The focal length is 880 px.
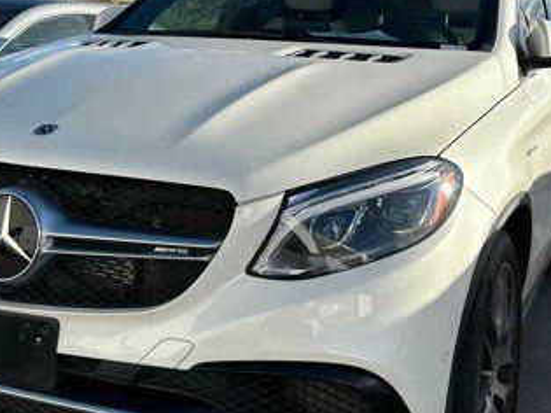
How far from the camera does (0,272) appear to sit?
2125mm

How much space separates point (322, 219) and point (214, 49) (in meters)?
1.17

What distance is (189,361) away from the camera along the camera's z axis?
2.00m

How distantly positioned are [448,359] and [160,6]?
2232 millimetres

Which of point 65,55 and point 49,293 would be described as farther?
point 65,55

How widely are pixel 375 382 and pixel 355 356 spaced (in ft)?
0.25

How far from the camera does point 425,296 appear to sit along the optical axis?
6.70 feet

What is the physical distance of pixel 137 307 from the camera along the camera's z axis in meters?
2.06

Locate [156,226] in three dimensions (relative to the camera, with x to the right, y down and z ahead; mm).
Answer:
(-279, 47, 2056)

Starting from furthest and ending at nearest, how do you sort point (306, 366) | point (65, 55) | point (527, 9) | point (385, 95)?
point (527, 9)
point (65, 55)
point (385, 95)
point (306, 366)

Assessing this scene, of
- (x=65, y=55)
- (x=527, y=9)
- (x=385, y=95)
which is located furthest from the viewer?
(x=527, y=9)

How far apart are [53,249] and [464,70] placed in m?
1.36

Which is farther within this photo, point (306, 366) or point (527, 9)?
point (527, 9)

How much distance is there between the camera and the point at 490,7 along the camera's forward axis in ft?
10.5

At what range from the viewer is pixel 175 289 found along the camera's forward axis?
2042 mm

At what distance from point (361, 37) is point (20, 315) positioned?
5.53 feet

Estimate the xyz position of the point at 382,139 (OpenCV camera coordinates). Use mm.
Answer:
(262, -167, 2184)

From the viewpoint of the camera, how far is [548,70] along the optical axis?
3397 millimetres

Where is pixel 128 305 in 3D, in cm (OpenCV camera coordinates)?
(-35, 23, 207)

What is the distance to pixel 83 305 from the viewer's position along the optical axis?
2.09 m

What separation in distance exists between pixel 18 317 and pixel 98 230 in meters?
0.29

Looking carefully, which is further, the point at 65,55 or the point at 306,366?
the point at 65,55

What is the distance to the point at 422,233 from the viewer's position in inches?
81.9
